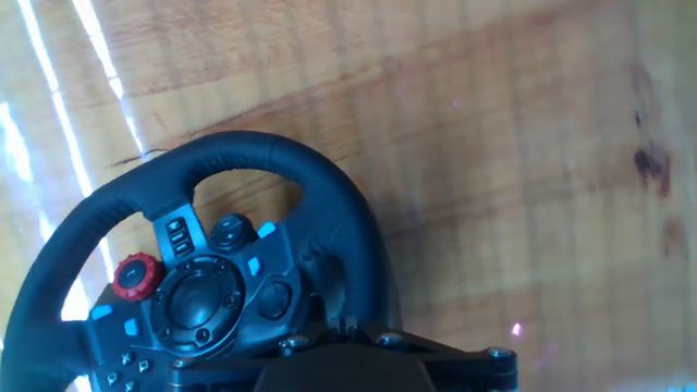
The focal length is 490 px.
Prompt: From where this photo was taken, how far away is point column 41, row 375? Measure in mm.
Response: about 328mm

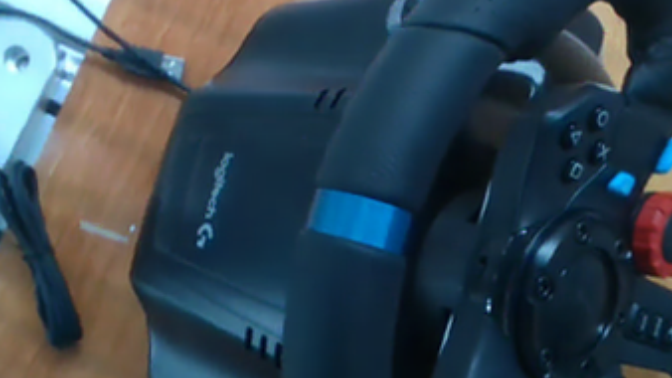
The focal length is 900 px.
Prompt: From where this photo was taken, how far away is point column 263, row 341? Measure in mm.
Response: about 390mm

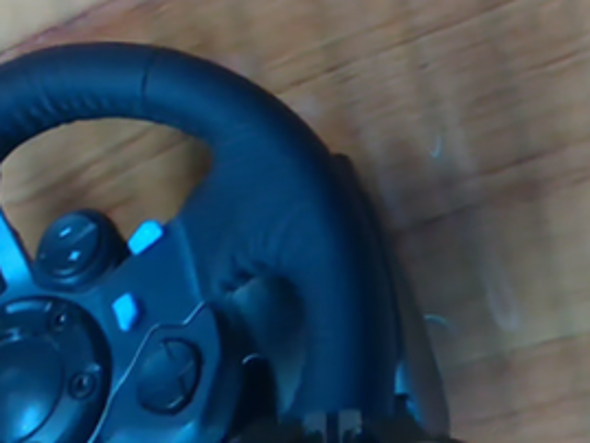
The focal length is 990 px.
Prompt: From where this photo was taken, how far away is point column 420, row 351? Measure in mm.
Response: about 476mm

